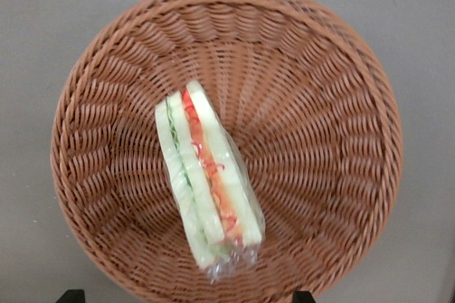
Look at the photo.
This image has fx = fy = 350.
What depth does the camera see the round reddish-brown wicker basket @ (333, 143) at? Answer in a sentence. -> The round reddish-brown wicker basket has a depth from the camera of 32.7 centimeters.
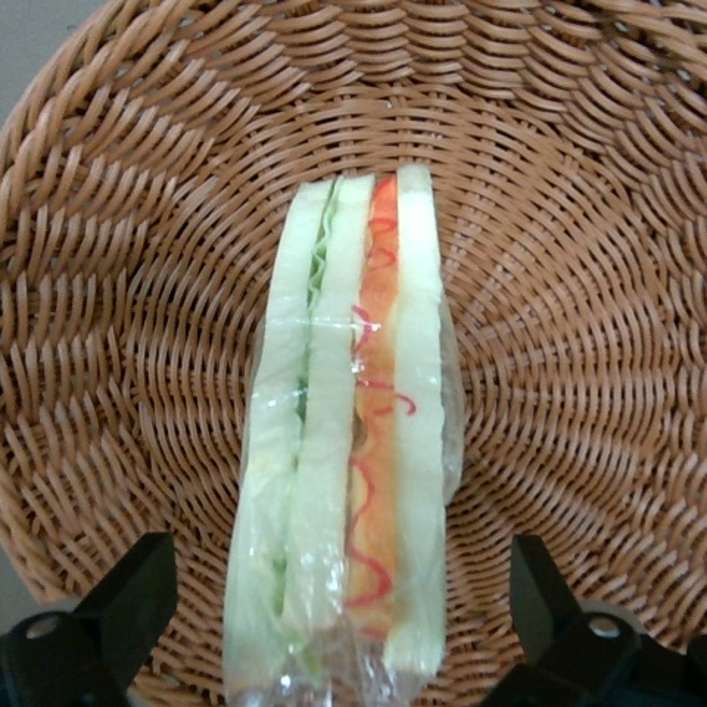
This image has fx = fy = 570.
What depth does the camera see the sandwich @ (348, 442) at? Answer in a sentence. -> The sandwich @ (348, 442) has a depth from the camera of 13.6 centimeters.
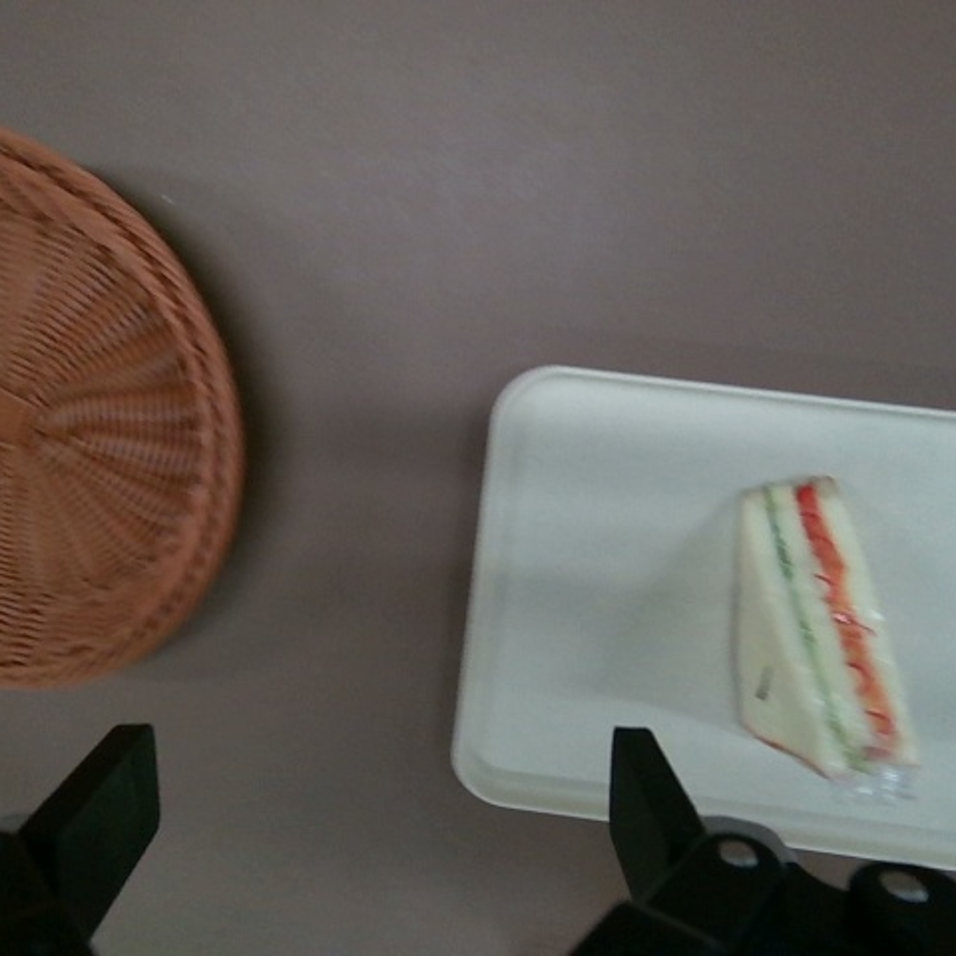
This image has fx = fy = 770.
What depth does the camera see the tray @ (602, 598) at? Answer in a sentence. -> The tray has a depth from the camera of 43.6 centimeters.
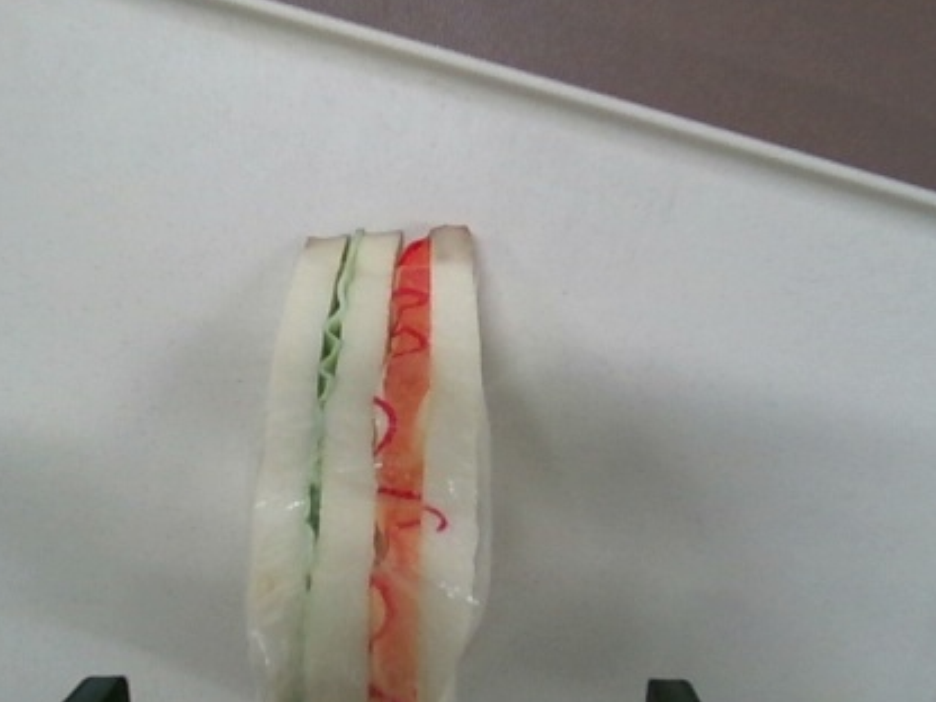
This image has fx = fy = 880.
What depth does the camera see the sandwich @ (367, 561) at? Answer in a sentence. -> The sandwich @ (367, 561) has a depth from the camera of 18.4 centimeters.
